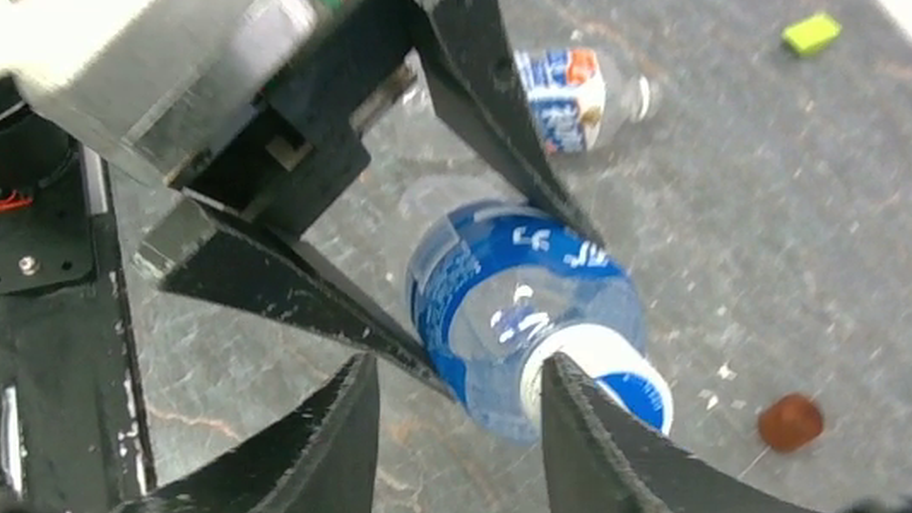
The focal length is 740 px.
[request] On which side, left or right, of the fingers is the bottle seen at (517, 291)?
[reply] right
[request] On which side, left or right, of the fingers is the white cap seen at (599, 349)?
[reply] right
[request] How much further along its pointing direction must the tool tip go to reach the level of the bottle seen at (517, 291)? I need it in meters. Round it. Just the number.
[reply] 0.04
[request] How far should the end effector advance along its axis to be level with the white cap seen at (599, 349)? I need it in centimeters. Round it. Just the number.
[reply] 1
